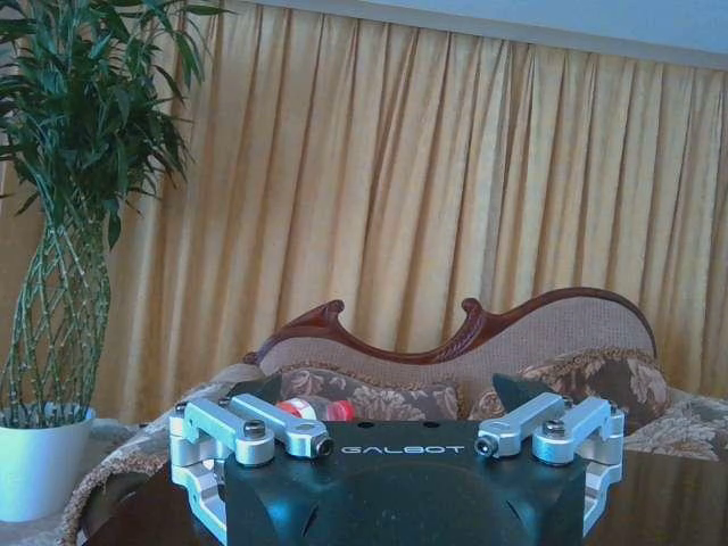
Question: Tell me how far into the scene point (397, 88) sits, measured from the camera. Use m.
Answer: Measured from the camera, point (397, 88) is 2.369 metres away.

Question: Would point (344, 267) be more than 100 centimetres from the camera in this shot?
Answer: Yes.

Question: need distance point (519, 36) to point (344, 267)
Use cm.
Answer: Point (519, 36) and point (344, 267) are 152.5 centimetres apart.

